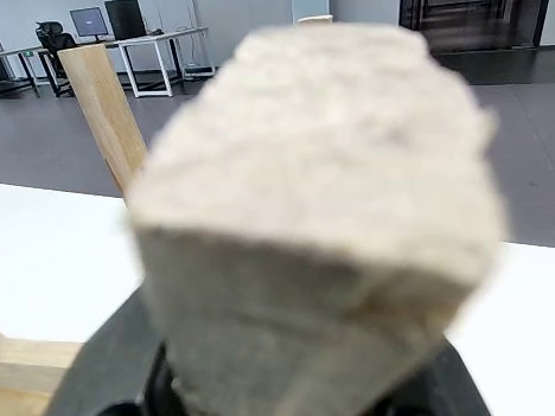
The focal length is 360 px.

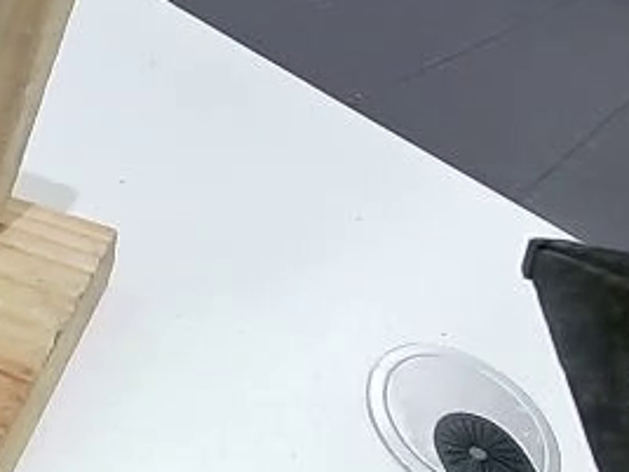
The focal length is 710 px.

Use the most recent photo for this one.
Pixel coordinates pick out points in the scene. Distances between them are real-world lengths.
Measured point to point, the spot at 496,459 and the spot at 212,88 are 20.9 cm apart.
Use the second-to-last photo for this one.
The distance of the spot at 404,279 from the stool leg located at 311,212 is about 1.4 cm.
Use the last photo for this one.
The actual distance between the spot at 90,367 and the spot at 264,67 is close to 22.8 cm.
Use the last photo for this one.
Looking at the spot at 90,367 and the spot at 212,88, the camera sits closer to the spot at 90,367.
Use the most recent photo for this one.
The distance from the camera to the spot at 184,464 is 18.6 cm.
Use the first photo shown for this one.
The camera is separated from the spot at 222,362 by 5.7 cm.
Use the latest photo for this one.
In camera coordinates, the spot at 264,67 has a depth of 38.0 cm.
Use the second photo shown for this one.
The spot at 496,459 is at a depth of 22.4 cm.
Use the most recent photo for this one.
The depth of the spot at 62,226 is 20.5 cm.
